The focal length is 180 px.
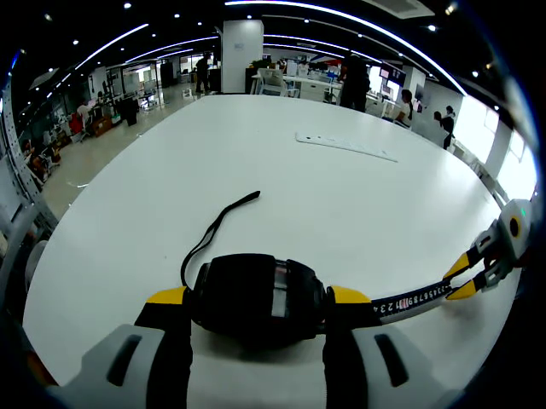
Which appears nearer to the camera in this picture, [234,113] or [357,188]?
[357,188]

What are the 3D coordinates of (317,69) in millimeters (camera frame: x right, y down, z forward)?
(1321, -3616, 3549)

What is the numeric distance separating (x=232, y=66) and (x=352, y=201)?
554.0 centimetres

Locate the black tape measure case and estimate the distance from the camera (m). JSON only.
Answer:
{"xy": [257, 296], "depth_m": 0.072}

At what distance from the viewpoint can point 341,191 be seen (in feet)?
0.866

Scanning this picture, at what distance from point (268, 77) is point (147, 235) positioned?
2920 millimetres

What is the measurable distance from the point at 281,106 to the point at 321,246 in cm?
62.4

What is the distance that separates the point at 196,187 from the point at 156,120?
3.718 meters

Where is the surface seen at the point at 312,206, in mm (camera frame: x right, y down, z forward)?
(60, -1, 235)

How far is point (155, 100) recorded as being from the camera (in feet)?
11.878

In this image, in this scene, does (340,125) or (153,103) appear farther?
(153,103)

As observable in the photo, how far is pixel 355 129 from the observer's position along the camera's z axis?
0.522 m

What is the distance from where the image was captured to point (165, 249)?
6.74 inches

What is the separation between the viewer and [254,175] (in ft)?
0.898

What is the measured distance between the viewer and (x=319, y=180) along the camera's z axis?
0.279 meters

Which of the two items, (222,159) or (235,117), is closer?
(222,159)

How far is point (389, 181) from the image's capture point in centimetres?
30.4

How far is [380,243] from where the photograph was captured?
0.196 metres
